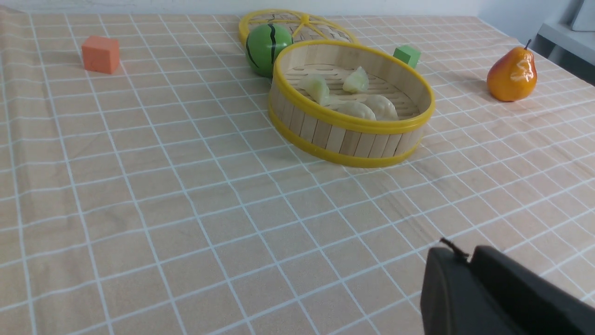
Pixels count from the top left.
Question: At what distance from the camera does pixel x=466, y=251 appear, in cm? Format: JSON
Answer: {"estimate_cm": 45}

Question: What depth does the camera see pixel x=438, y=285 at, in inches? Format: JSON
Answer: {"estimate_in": 4}

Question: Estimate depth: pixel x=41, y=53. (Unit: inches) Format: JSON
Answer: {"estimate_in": 23}

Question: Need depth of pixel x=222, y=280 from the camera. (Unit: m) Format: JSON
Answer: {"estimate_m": 0.36}

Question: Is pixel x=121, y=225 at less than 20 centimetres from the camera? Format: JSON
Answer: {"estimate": false}

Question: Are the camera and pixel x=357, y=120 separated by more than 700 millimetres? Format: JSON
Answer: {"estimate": false}

